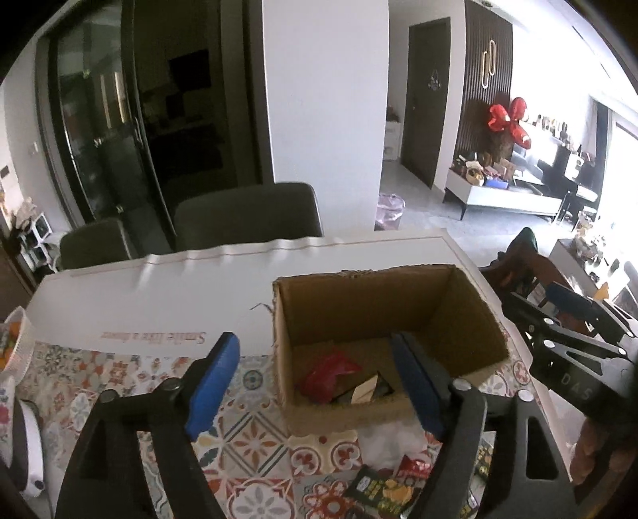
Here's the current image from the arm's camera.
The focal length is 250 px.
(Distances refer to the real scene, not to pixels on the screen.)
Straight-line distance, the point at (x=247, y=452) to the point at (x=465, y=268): 552 mm.
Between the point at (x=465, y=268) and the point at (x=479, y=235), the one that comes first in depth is the point at (x=465, y=268).
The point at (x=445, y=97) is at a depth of 1800 mm.
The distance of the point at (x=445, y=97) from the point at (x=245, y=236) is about 2598 mm.
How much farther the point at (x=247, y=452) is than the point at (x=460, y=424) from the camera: 196 mm.
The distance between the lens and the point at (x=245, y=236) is 577 mm.
